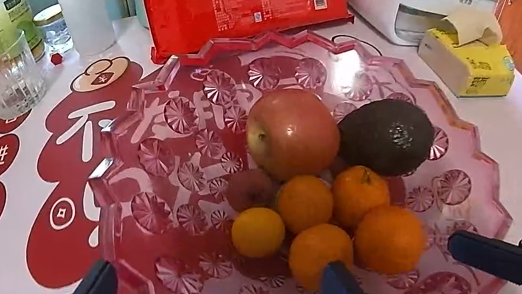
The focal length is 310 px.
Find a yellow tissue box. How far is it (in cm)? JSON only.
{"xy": [469, 64], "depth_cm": 26.4}
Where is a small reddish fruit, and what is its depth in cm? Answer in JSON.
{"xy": [251, 188], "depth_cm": 20.5}
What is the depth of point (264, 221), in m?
0.18
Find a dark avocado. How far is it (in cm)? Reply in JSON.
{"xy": [386, 138], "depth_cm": 18.7}
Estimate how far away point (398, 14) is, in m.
0.32
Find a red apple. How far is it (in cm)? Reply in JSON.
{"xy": [293, 132], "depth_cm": 19.9}
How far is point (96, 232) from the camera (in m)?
0.23
